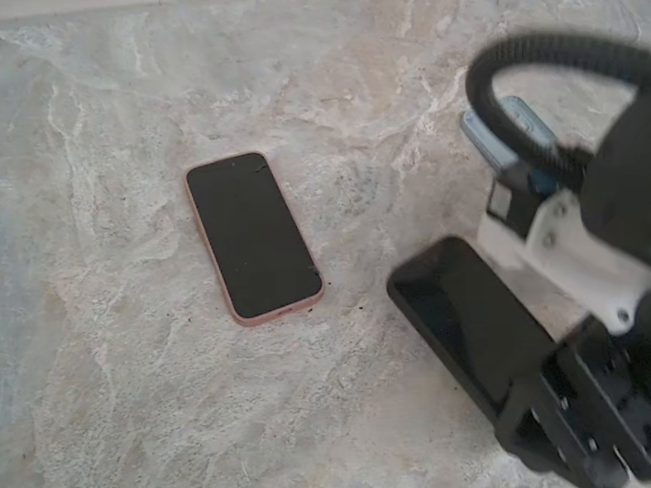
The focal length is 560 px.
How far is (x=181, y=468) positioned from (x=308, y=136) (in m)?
0.292

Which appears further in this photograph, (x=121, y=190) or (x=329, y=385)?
(x=121, y=190)

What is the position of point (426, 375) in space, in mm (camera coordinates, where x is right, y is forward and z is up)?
(74, 397, -92)

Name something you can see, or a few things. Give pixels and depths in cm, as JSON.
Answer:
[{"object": "black phone", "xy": [450, 313], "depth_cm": 40.7}]

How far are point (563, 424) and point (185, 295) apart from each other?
281 millimetres

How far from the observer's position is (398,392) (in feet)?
1.276

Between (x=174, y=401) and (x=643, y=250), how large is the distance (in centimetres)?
31.0

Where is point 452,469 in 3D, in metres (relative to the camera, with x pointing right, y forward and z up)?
(0.086, 0.361, -0.142)

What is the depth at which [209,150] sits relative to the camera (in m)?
0.506

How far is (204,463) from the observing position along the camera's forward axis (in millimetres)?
356

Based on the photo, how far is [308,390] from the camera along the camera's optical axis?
1.268ft

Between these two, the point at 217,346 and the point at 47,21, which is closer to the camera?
the point at 217,346

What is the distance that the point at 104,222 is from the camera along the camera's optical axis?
45.7cm

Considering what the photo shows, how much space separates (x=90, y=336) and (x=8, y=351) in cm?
5.3

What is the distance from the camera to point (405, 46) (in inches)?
24.01

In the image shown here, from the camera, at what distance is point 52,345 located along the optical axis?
1.297 feet

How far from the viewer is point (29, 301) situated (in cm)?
41.4

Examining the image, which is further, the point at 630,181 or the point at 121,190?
the point at 121,190
